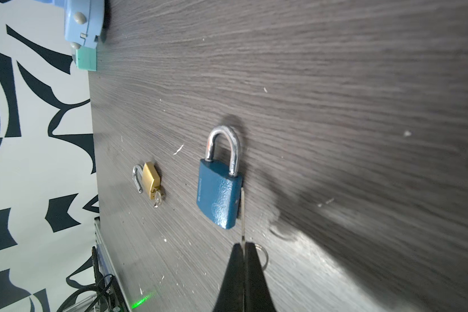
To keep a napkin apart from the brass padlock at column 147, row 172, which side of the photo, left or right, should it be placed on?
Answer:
right
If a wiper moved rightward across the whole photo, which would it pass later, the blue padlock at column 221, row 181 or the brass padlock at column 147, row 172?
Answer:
the blue padlock
